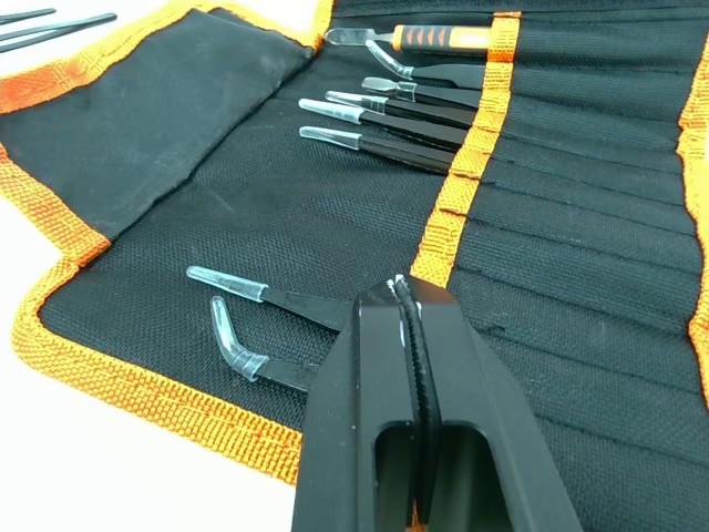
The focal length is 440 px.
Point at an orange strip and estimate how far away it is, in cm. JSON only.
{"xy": [434, 261], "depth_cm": 12.0}
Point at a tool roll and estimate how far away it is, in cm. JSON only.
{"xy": [153, 154], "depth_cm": 14.8}
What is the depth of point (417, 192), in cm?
13.8
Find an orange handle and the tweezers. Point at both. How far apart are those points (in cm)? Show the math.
Orange handle: pixel (439, 39), depth ≈ 17.0 cm
Tweezers: pixel (62, 28), depth ≈ 18.4 cm
Gap across the image ≈ 15.8 cm
Depth gap = 18.4 - 17.0 = 1.4 cm
Distance = √(gap across the image² + depth gap²) = √(15.8² + 1.4²) = 15.9 cm
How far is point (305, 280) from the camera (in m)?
0.119
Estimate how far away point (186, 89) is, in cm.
16.3
